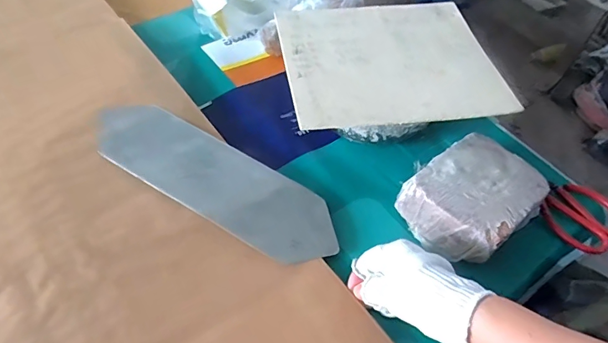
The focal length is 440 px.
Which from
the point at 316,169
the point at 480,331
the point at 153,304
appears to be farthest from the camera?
the point at 316,169

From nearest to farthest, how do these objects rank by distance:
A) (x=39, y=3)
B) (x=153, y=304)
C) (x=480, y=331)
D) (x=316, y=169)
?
(x=480, y=331), (x=153, y=304), (x=316, y=169), (x=39, y=3)

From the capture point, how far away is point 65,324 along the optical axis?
40.5cm

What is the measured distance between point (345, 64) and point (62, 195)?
0.378m

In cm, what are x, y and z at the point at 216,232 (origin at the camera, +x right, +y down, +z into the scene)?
(-9.5, 6.6, 47.4)

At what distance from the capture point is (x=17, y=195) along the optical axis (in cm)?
47.5

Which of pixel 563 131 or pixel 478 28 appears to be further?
pixel 478 28

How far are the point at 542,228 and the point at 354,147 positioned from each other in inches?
9.87

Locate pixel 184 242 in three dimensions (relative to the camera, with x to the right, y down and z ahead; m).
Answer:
(-0.128, 0.076, 0.464)

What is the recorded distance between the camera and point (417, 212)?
49.5 centimetres

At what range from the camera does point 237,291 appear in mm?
437

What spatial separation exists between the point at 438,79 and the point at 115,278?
1.467 feet

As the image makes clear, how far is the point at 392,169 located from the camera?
1.871ft

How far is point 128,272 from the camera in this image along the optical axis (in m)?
0.441

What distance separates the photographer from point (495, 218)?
46.6cm

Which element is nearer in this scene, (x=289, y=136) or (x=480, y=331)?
(x=480, y=331)

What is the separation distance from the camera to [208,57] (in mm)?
686

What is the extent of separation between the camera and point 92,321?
0.410 meters

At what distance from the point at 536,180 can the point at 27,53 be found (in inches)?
27.72

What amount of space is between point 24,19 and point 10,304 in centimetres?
51.8

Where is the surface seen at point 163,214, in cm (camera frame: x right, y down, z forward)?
(-15.6, 4.8, 48.1)

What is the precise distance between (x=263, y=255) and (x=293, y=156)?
0.148m
